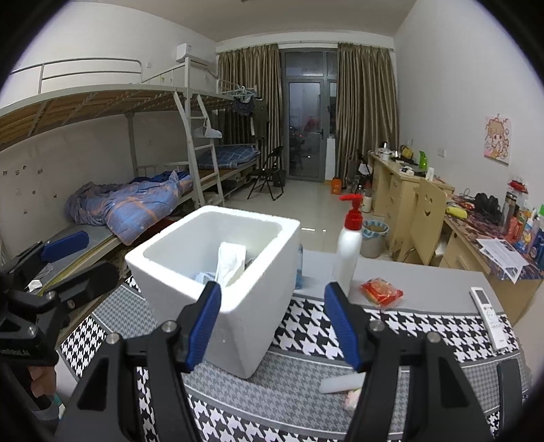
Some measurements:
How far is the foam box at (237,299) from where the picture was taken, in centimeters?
16.2 cm.

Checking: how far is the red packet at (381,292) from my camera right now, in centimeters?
33.8 cm.

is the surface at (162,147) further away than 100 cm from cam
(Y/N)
Y.

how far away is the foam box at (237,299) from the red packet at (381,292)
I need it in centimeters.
29.5 cm.

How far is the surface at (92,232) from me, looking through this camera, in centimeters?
114.8 cm.

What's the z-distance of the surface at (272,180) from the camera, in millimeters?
3394 mm.

